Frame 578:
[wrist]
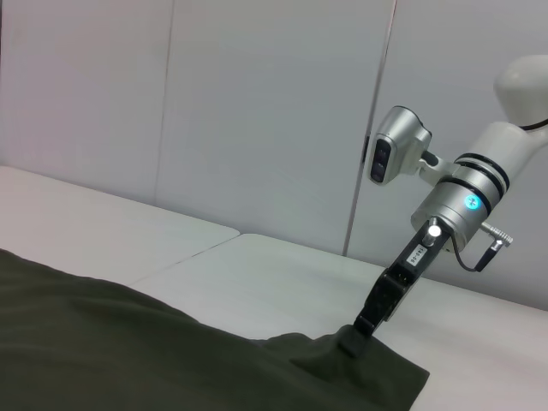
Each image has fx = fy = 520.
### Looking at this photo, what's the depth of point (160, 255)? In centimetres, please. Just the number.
73.3

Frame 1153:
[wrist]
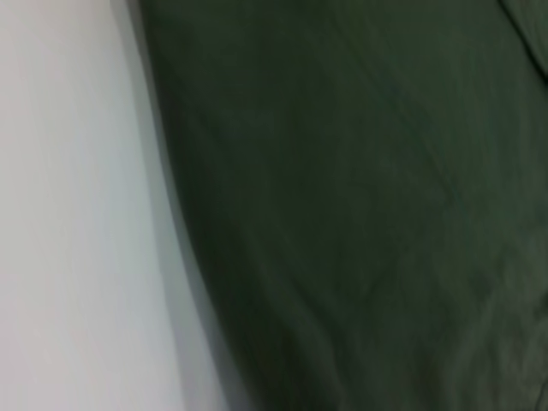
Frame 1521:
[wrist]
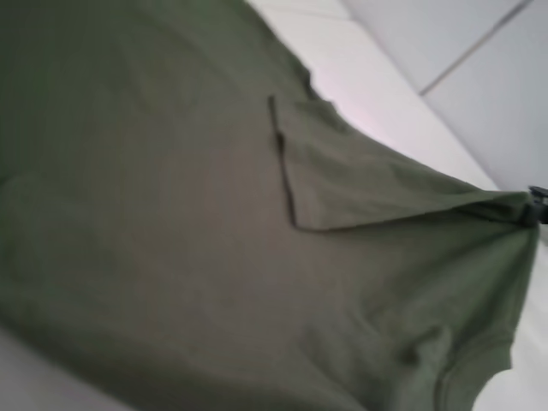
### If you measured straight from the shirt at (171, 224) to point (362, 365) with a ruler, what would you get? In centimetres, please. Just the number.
16.8

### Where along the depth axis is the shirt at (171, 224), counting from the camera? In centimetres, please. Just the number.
34.7

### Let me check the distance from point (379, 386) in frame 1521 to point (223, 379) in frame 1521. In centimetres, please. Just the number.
12.8

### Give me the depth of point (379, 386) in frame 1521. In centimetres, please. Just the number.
36.9

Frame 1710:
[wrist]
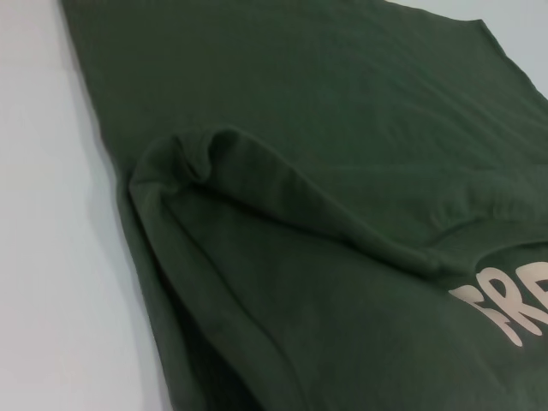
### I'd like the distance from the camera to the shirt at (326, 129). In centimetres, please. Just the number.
36.1

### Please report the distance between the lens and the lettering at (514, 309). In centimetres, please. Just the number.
31.3

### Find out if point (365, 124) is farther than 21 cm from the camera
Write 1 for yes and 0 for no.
1

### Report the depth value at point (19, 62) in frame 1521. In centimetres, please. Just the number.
34.6

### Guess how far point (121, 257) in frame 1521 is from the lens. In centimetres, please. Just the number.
30.5

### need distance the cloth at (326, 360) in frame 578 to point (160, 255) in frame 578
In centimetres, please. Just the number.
34.0

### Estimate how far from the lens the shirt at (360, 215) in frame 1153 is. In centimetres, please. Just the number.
23.2

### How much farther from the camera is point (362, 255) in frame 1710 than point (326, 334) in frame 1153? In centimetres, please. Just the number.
8.0

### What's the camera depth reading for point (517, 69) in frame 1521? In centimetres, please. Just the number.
81.5

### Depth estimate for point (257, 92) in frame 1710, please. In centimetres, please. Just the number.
35.7

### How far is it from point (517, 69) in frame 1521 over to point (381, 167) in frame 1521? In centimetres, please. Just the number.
40.0

